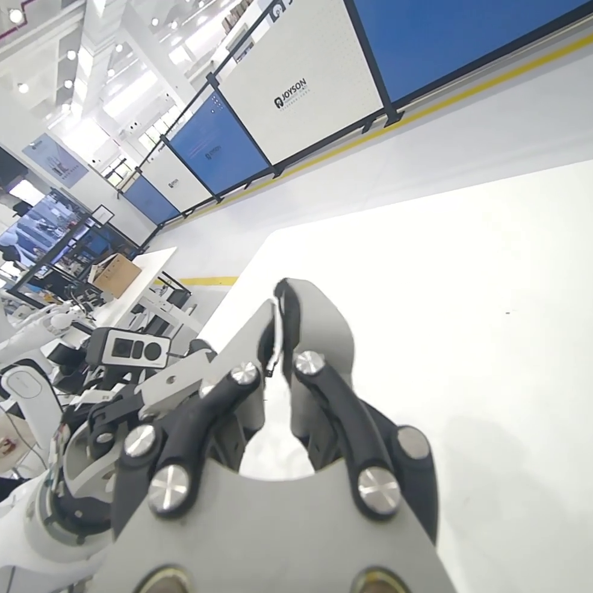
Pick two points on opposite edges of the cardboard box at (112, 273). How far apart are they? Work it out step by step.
Actual span ≈ 22.3 cm
Edge pixels: (100, 289), (125, 257)
Span in pixels = √((125 - 100)² + (289 - 257)²) = 41 px
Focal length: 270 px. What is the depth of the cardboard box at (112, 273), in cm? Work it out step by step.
Depth = focal length × actual span / span in pixels = 270 × 22.3 / 41 = 146.9 cm
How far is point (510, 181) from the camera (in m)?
0.36
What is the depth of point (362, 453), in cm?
6.3
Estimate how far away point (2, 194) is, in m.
3.42
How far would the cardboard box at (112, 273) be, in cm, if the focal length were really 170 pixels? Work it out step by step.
Depth = focal length × actual span / span in pixels = 170 × 22.3 / 41 = 92.5 cm
